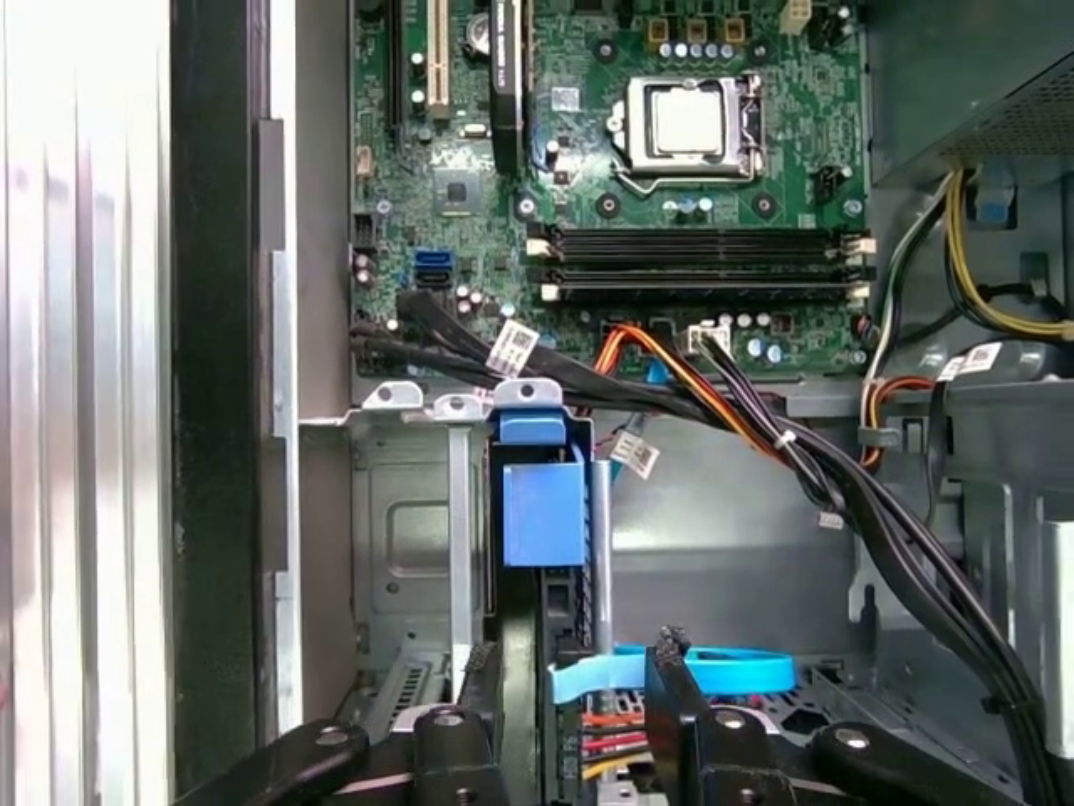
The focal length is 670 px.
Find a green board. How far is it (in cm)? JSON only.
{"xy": [811, 91], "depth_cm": 31.8}
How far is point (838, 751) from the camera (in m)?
0.10
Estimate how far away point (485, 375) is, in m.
0.25
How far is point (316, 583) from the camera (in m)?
0.25
